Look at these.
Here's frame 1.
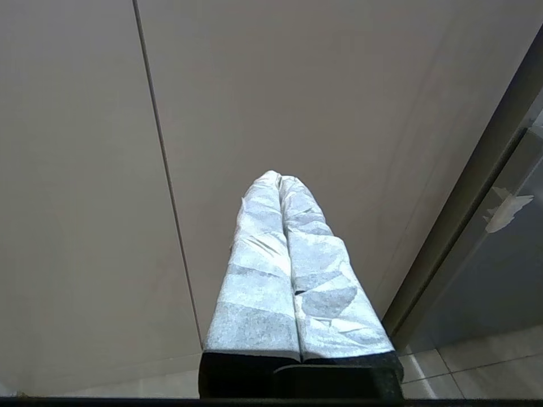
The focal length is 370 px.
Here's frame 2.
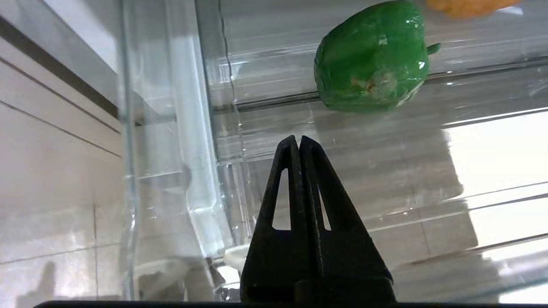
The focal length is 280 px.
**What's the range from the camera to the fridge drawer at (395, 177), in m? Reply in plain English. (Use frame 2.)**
I'd estimate 0.317 m.

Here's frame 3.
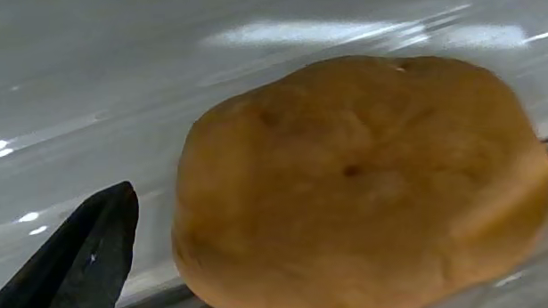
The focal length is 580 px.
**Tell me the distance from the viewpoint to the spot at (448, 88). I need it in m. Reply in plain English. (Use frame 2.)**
It's 0.331 m away.

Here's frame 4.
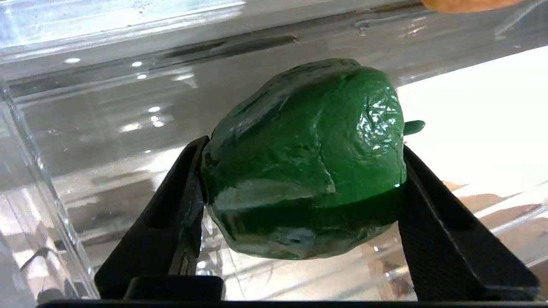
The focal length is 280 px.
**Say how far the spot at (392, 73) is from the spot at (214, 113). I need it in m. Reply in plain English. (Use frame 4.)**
The distance is about 0.153 m.

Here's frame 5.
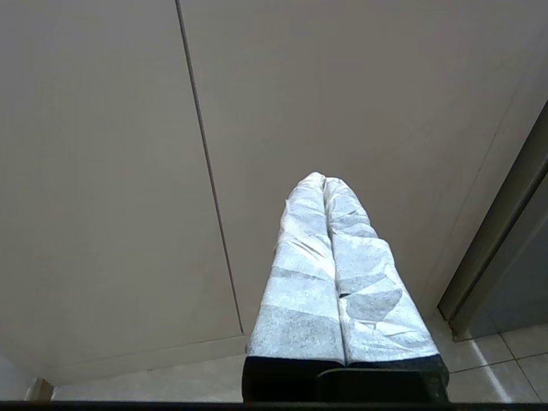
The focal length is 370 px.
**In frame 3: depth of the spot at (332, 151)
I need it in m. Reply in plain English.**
Depth: 0.121 m.

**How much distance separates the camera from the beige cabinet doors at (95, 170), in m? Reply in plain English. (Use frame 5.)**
0.541 m from the camera.

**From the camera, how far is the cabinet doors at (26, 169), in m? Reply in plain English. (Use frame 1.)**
The depth is 0.502 m.

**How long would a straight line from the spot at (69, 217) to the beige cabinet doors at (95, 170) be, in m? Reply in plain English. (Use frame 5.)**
Around 0.108 m, point to point.

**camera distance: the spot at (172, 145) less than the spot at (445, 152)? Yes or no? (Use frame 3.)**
no

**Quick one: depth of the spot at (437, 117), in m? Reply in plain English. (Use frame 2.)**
0.327 m from the camera.

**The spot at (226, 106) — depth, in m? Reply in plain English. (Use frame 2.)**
Estimated at 0.300 m.

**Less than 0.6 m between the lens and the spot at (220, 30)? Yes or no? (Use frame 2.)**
yes

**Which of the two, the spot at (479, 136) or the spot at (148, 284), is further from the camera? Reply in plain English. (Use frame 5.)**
The farther one is the spot at (148, 284).

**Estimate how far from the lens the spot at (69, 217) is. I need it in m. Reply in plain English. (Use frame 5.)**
It's about 0.593 m away.

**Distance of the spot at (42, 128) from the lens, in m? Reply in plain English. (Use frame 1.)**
I'd say 0.465 m.

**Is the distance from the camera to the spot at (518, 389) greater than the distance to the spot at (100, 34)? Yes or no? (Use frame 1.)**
yes

